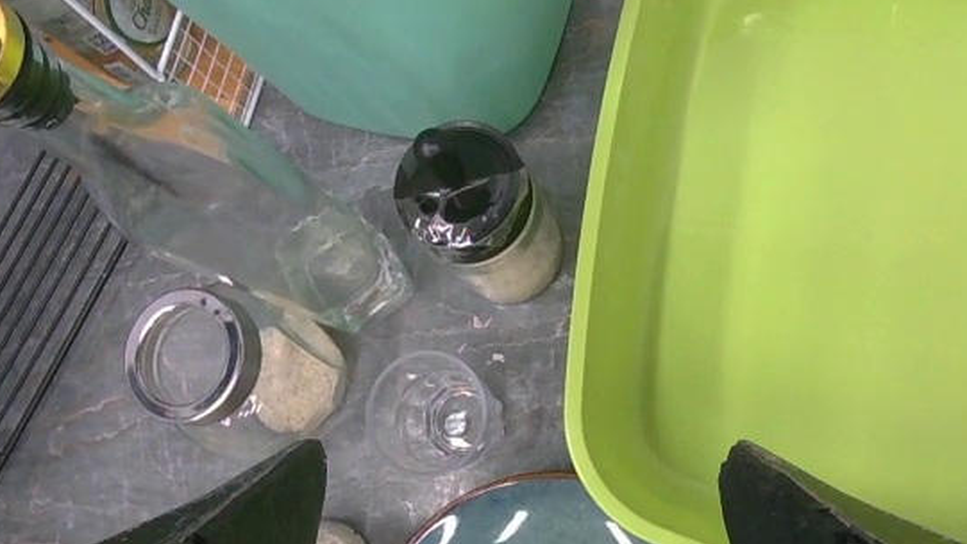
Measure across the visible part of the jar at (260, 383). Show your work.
Real span ~ 11.5 cm
Opposite edges: (131, 333), (332, 412)
Apparent span = sqrt((332 - 131)**2 + (412 - 333)**2) = 216 px
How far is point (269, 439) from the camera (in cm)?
43.7
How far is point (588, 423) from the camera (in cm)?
32.9
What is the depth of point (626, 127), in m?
0.350
